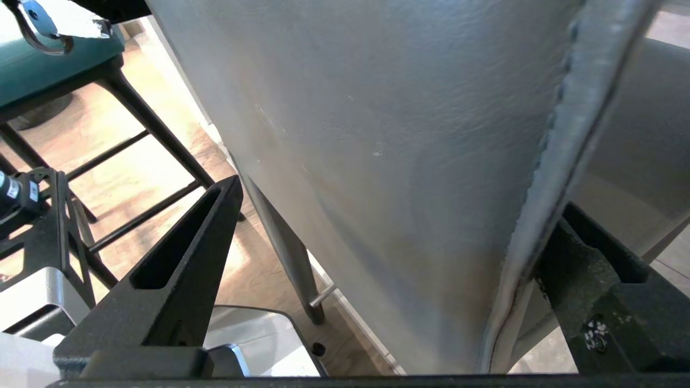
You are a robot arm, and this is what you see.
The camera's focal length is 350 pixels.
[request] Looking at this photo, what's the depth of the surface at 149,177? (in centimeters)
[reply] That's 122.9 cm.
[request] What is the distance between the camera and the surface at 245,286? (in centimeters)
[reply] It's about 88.6 cm away.
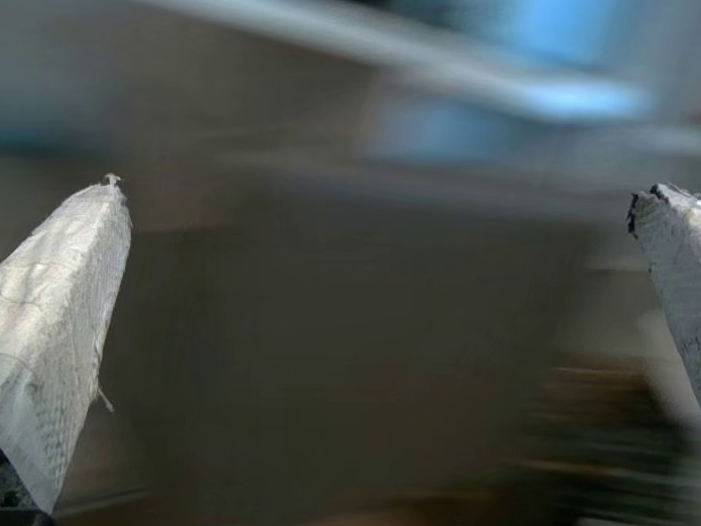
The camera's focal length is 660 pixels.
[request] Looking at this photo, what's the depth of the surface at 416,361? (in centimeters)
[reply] That's 45.7 cm.
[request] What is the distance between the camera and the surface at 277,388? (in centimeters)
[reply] It's about 38.8 cm away.
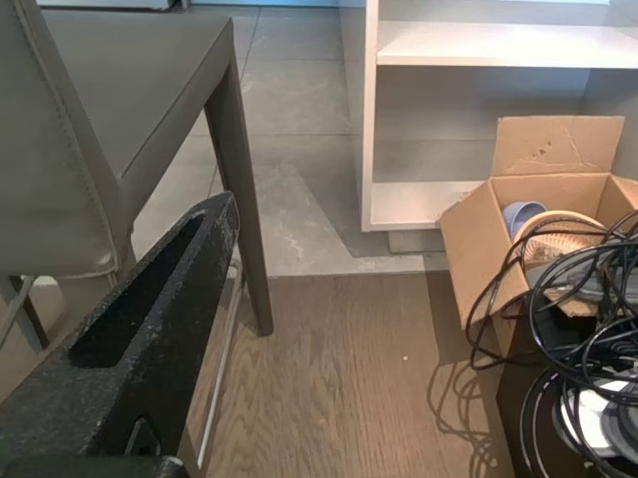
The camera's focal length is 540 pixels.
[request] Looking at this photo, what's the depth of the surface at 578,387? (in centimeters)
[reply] That's 55.2 cm.
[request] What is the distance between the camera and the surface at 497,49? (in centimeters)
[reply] It's about 86.5 cm away.
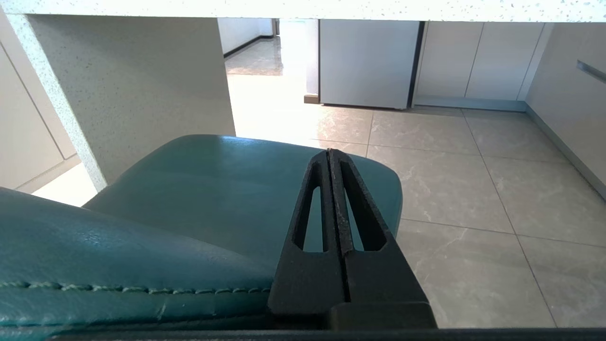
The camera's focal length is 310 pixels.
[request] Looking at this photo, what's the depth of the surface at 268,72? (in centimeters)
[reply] That's 275.8 cm.
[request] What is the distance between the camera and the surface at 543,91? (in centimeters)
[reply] It's about 175.7 cm away.
